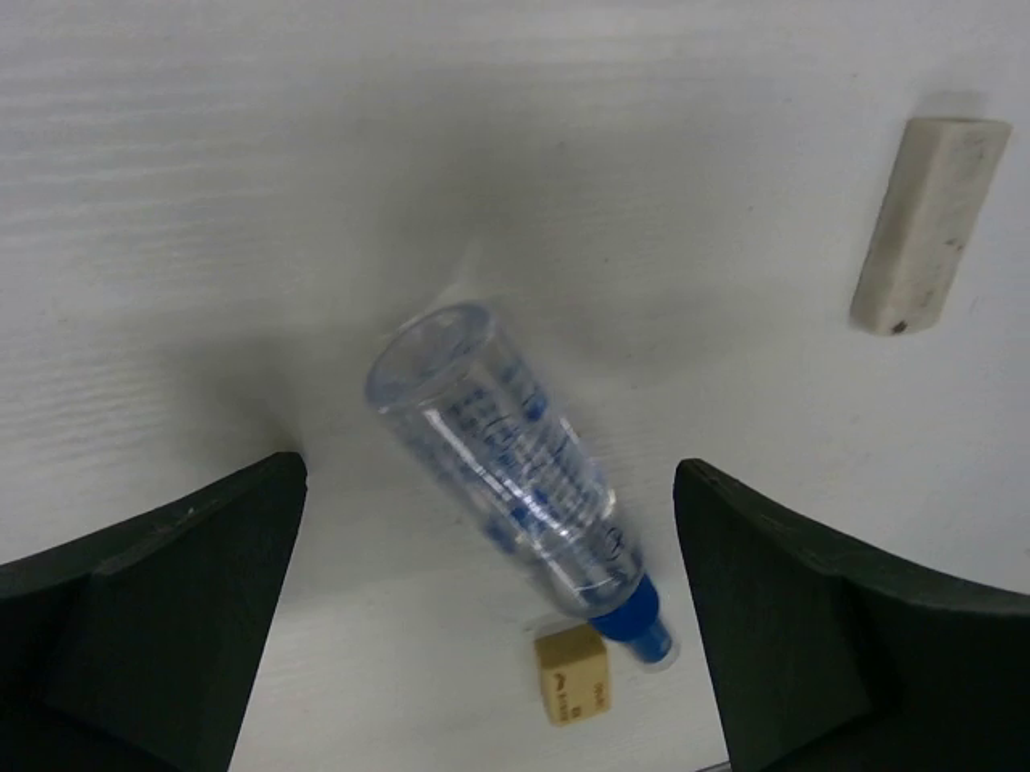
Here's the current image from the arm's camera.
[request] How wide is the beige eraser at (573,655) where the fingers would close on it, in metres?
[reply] I'd estimate 0.022 metres.
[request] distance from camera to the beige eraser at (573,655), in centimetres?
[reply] Looks like 20.0 centimetres.
